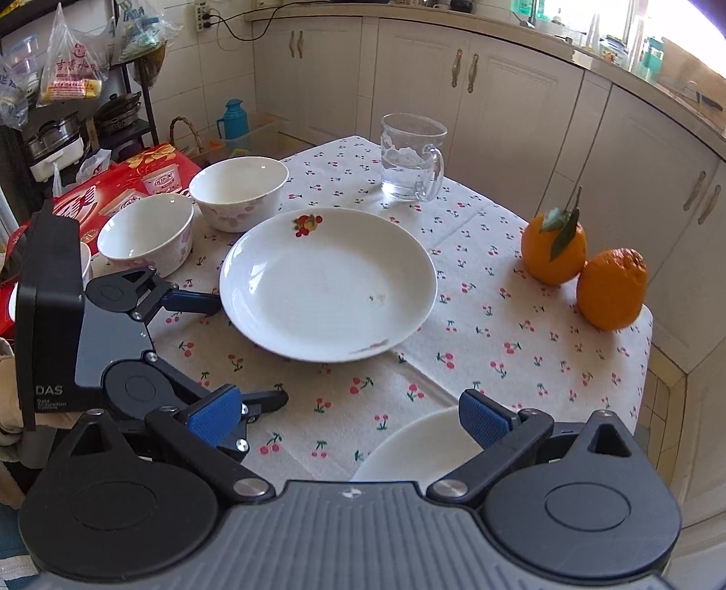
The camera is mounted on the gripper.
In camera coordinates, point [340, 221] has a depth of 33.5 cm.
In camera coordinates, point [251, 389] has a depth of 23.8 cm.
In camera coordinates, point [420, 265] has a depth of 29.3 cm.
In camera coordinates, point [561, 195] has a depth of 86.9 cm.
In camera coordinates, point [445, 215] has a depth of 39.2 cm.
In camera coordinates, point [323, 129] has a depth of 143.2 cm.
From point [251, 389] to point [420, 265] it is 17.5 cm.
